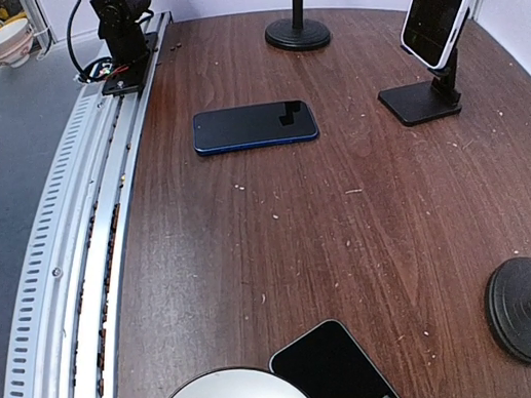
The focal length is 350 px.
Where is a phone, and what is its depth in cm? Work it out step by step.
Pixel: (259, 125)
Edge pixels: (194, 135), (312, 117)
Apparent size = sqrt((312 - 194)^2 + (135 - 117)^2) = 119 px
Physical size: about 14.5 cm
Depth = focal length * physical size / apparent size = 350 * 14.5 / 119 = 42.6 cm
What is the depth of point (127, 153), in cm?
41.6
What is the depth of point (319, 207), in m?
0.347
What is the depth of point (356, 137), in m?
0.394
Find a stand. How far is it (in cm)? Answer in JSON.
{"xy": [530, 322], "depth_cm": 24.9}
